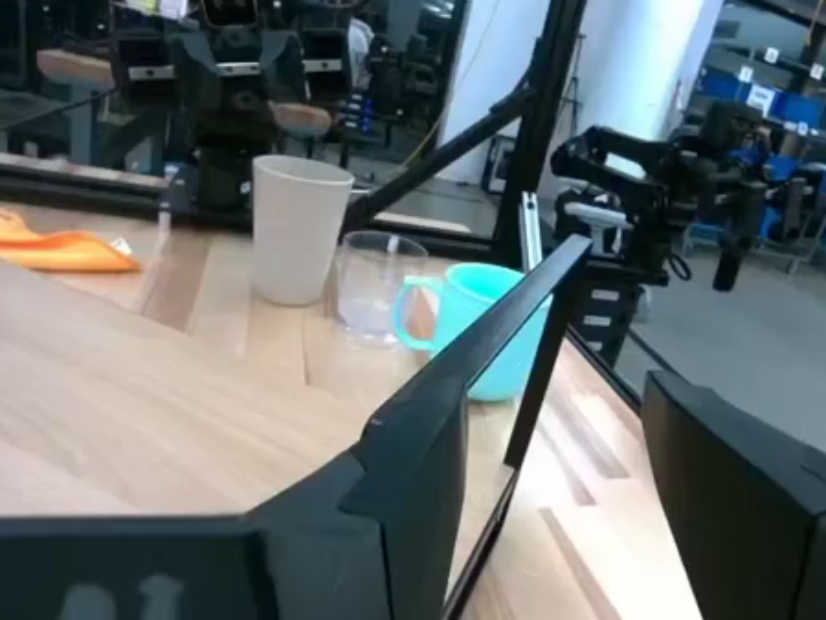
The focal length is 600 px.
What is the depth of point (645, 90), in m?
3.77
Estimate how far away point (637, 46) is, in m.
3.68
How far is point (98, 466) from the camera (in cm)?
25.4
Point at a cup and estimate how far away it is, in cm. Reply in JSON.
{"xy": [301, 188], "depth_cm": 49.7}
